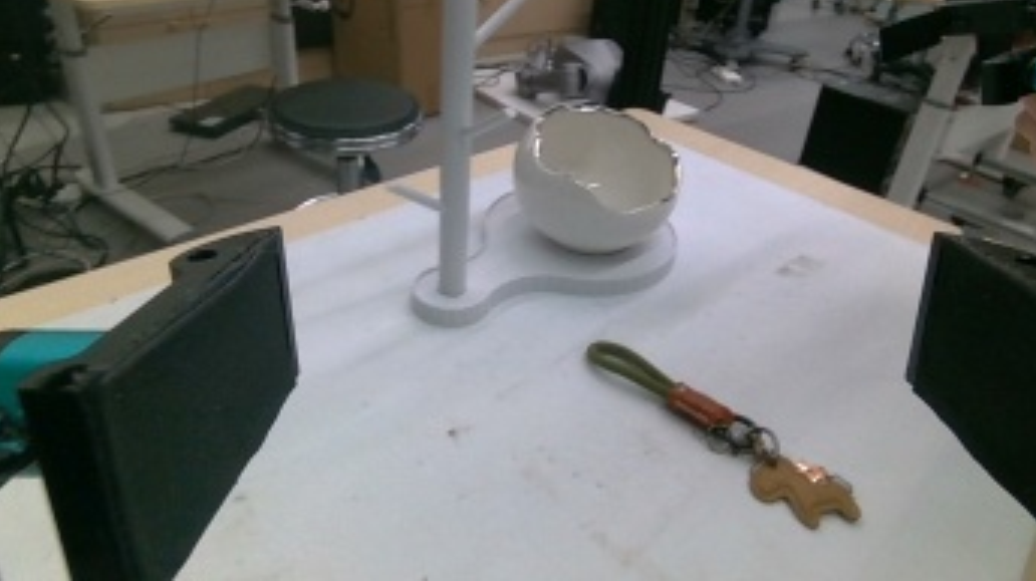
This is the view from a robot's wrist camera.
<question>How broad is the white bowl? Use a full sentence.</question>
<answer>For the white bowl, the width is 0.133 meters.</answer>
<question>How far apart are the white bowl at (594, 167) and the small tan figure charm at (787, 480) in real space, point to point? Use a full sentence.</question>
<answer>The Euclidean distance from the white bowl at (594, 167) to the small tan figure charm at (787, 480) measures 0.289 meters.</answer>
<question>Which of the small tan figure charm at (787, 480) and the white stand at (525, 263) is at the front, depth-wise? Use a full sentence.</question>
<answer>Out of the small tan figure charm at (787, 480) and the white stand at (525, 263), closest to the camera is the small tan figure charm.</answer>
<question>depth of the white bowl
Use a full sentence.</question>
<answer>Judging by eye, the white bowl is 0.561 meters from the camera.</answer>
